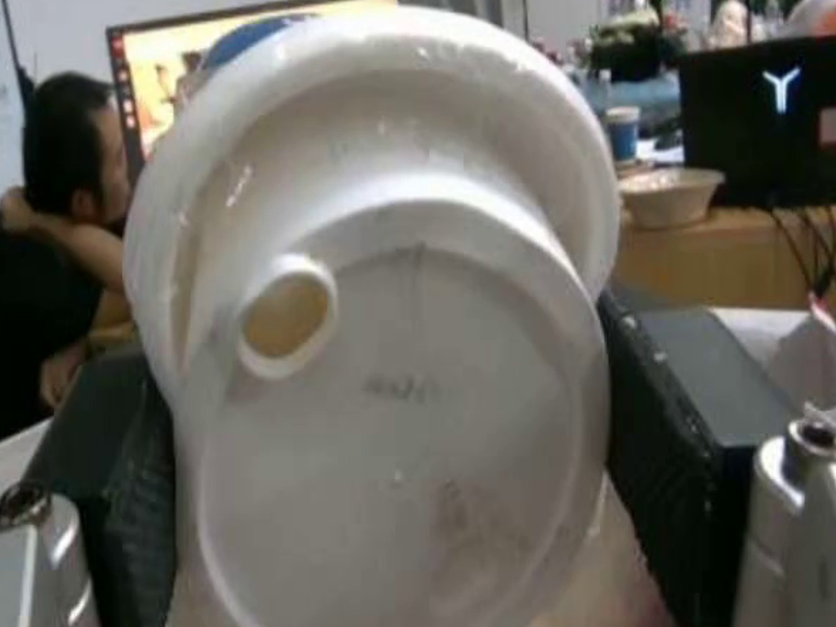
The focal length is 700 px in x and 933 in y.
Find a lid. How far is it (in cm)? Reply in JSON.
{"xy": [386, 364], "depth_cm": 9.7}
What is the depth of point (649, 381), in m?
0.10
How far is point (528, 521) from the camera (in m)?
0.11
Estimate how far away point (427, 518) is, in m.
0.10
